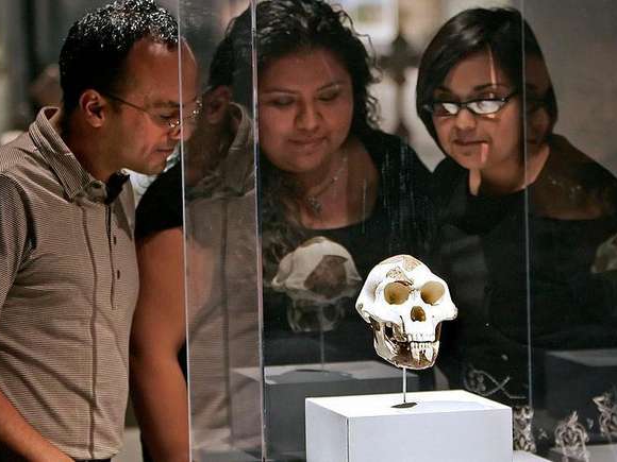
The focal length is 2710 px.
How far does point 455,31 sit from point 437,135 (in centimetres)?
32

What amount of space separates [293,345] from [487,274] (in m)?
0.79

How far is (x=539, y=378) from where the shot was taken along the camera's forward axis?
8146 millimetres

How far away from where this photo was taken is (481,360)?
7.98m

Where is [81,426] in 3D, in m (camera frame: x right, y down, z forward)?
(-0.68, 0.59, 8.13)

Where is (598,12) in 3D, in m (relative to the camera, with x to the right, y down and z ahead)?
(0.86, -0.65, 8.01)

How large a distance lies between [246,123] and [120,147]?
0.97m

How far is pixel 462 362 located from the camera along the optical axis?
7909 mm

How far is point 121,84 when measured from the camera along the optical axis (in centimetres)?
812

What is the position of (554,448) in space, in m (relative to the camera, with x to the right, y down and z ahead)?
(0.74, 0.65, 8.13)

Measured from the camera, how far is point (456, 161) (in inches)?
310

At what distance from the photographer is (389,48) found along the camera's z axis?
302 inches

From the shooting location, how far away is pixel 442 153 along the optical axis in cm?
782

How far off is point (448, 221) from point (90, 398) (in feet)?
3.99

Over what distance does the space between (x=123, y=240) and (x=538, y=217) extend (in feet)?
4.10

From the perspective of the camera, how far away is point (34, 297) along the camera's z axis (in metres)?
7.89

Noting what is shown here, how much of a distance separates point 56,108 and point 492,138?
1.30 m

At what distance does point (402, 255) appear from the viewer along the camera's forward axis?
7.50 m
